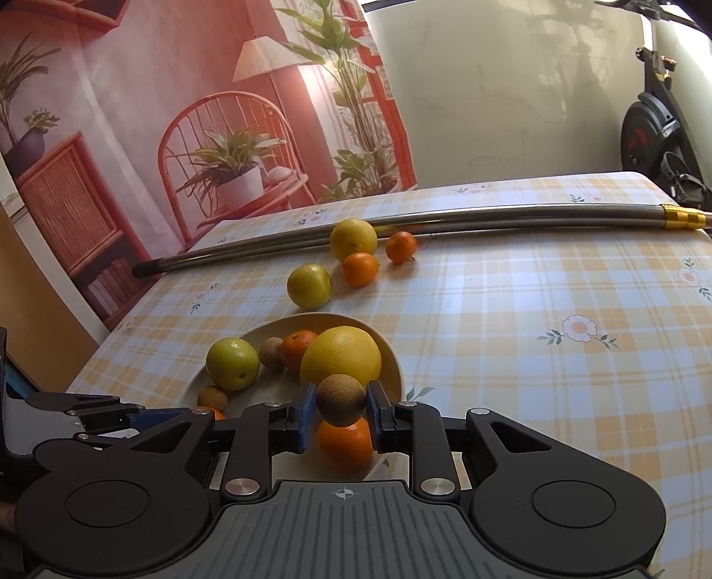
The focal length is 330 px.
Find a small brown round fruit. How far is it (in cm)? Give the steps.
Location: (339, 393)
Edge pixels: (340, 374), (340, 427)
Span in pixels = 427 - 374 = 53 px
Actual span ≈ 2.2 cm
Depth = focal length × actual span / span in pixels = 330 × 2.2 / 53 = 13.7 cm
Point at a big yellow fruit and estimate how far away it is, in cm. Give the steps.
Location: (347, 350)
Edge pixels: (304, 353), (381, 358)
Span in pixels = √((381 - 304)² + (358 - 353)²) = 77 px
Actual span ≈ 5.4 cm
Depth = focal length × actual span / span in pixels = 330 × 5.4 / 77 = 23.1 cm
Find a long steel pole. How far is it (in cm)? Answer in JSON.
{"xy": [601, 214], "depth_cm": 28.1}
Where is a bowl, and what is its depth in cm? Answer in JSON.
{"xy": [273, 386], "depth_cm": 28.1}
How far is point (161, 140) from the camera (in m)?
0.67
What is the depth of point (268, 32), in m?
0.71
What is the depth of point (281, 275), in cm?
44.0
